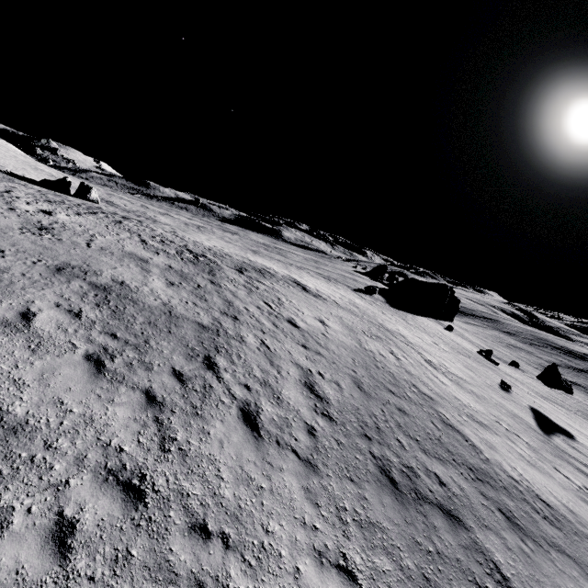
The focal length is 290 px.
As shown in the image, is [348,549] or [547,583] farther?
[547,583]

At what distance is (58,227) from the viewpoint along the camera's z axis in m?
16.1

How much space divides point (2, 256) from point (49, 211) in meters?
10.9

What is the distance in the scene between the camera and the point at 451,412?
45.2ft

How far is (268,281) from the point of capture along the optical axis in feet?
74.4

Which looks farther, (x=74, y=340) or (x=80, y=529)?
(x=74, y=340)

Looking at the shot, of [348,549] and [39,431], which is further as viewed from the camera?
[348,549]

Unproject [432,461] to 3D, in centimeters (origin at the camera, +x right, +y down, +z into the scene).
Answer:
(449, 544, 955)

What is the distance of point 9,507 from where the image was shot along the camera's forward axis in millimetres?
4188

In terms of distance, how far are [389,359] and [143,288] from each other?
13224 mm

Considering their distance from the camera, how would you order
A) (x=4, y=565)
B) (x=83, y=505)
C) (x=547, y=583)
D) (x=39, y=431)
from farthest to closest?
(x=547, y=583) → (x=39, y=431) → (x=83, y=505) → (x=4, y=565)

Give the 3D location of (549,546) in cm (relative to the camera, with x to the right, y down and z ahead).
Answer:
(722, 712, 830)

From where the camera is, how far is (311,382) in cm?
1080

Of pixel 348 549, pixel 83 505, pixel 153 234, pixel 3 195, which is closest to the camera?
pixel 83 505

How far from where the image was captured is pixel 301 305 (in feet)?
64.7

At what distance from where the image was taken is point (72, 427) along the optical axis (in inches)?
219

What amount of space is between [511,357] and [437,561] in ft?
207

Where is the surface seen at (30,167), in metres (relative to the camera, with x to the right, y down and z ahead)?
(-44.88, -21.54, 50.12)

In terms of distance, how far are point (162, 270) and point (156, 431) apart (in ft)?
35.7

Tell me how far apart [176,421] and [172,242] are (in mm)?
19893

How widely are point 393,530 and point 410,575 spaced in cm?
83

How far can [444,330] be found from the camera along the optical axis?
46.3m

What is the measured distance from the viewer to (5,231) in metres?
12.5
